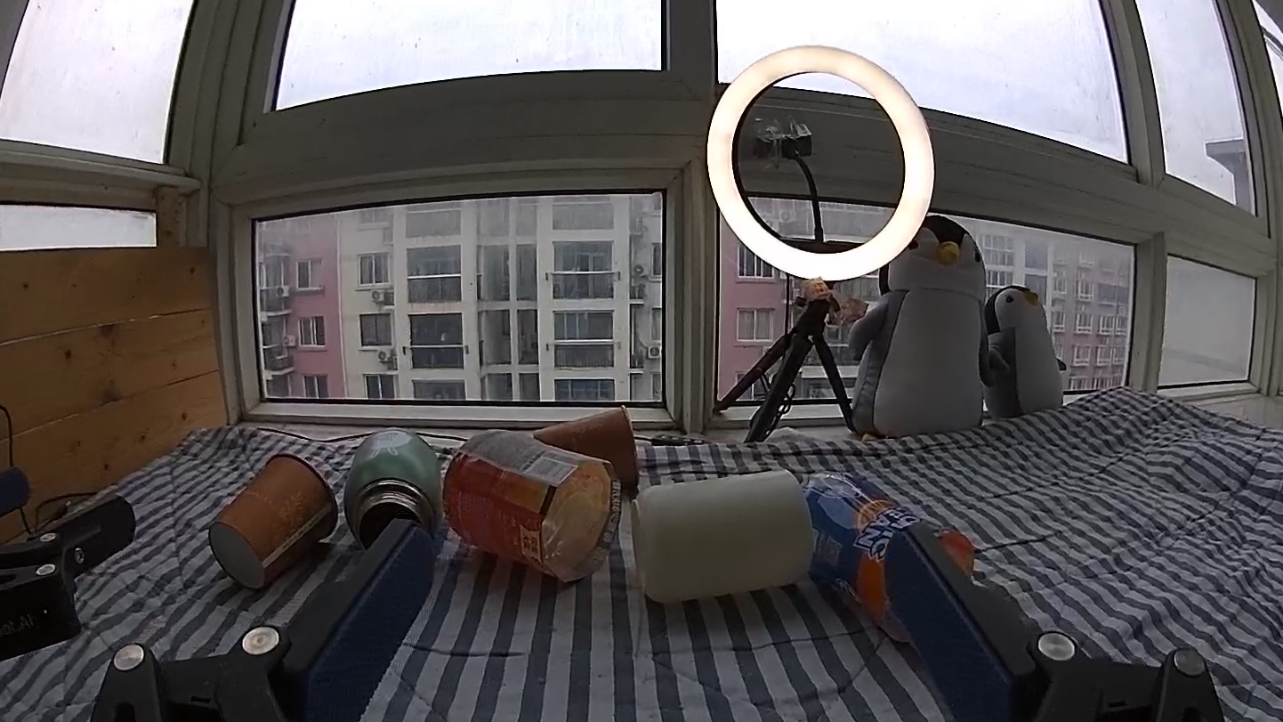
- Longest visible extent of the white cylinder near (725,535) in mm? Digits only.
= 103
